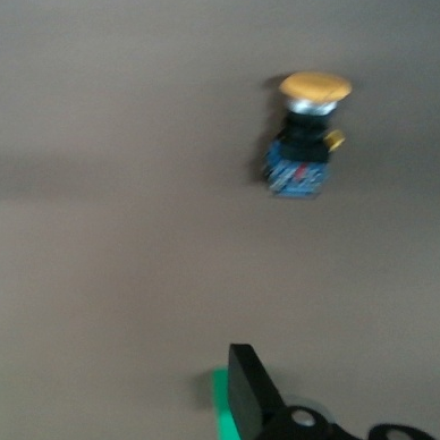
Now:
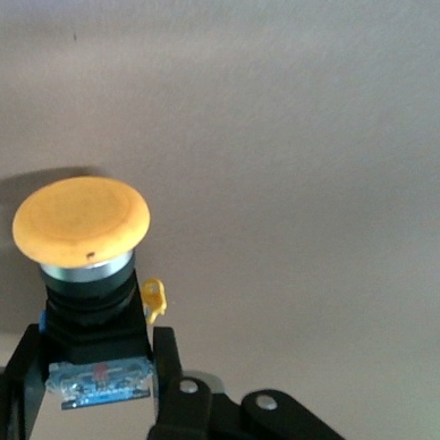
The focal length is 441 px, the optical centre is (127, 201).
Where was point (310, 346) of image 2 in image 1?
[416, 194]
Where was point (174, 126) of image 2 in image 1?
[354, 28]
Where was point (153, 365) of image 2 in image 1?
on the gripper
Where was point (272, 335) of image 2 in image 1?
[391, 180]
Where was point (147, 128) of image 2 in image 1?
[340, 29]
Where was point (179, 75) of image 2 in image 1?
out of view
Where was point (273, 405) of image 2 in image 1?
on the gripper
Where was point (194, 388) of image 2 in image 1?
on the gripper
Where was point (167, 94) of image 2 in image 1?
[354, 10]
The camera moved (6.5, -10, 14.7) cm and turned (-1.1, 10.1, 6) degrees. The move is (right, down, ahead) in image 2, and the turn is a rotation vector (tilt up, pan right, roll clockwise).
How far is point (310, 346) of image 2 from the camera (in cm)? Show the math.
Same point in image 1: (416, 194)
Lens distortion: small
Corrected for the turn = (416, 194) rotated by (1.1, -10.1, -6) degrees = (313, 163)
Shift in y = 163 - 346 = -183 px
Pixels from centre = 163 - 201 = -38 px
Depth = (focal length * move down - pixels from centre * move ahead) / shift = (441 * (-10) - (-38) * 14.7) / (-183) = (-4410 - (-558.6)) / (-183) = -3851.4 / (-183) = 21.0 cm
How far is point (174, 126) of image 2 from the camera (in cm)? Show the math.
Same point in image 1: (354, 28)
Lens distortion: small
Corrected for the turn = (354, 28) rotated by (1.1, -10.1, -6) degrees = (246, 12)
Shift in y = 12 - 126 = -114 px
Pixels from centre = 12 - 201 = -189 px
Depth = (focal length * move down - pixels from centre * move ahead) / shift = (441 * (-10) - (-189) * 14.7) / (-114) = (-4410 - (-2778.3)) / (-114) = -1631.7 / (-114) = 14.3 cm
